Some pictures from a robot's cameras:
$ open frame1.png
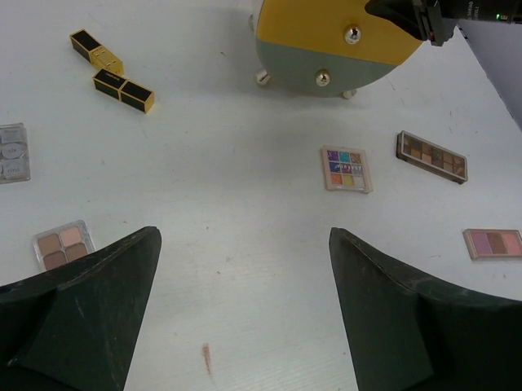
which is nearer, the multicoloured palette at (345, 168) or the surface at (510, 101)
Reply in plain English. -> Looking at the multicoloured palette at (345, 168) and the surface at (510, 101), the camera sits closer to the multicoloured palette at (345, 168).
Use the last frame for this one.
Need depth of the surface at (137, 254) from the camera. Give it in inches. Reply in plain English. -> The image puts the surface at (137, 254) at a depth of 4.8 in.
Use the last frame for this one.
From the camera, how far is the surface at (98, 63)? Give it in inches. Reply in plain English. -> The camera is separated from the surface at (98, 63) by 16.7 in.
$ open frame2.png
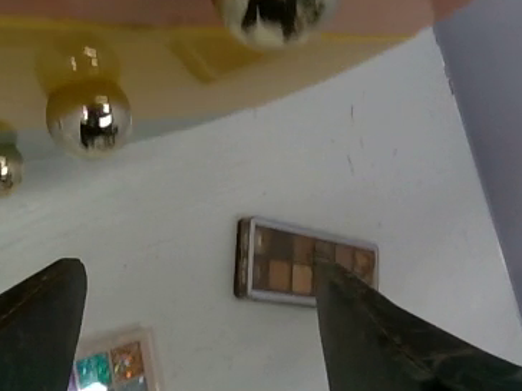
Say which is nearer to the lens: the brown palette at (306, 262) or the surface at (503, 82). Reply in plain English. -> Looking at the brown palette at (306, 262) and the surface at (503, 82), the camera sits closer to the brown palette at (306, 262).
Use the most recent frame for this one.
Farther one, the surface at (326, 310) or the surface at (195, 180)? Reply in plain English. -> Comparing the surface at (195, 180) and the surface at (326, 310), the more distant object is the surface at (195, 180).
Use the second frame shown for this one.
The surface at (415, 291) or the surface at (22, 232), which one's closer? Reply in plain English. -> Weighing the surface at (22, 232) against the surface at (415, 291) for camera distance, the nearer is the surface at (22, 232).
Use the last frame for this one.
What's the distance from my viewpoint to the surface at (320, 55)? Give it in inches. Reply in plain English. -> The image puts the surface at (320, 55) at a depth of 7.0 in.
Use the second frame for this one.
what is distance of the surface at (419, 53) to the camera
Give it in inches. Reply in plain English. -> The depth of the surface at (419, 53) is 21.2 in.
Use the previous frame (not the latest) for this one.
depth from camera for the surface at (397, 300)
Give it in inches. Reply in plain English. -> The surface at (397, 300) lies at roughly 3.1 in from the camera.
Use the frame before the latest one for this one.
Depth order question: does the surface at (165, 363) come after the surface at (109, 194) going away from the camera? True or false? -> false
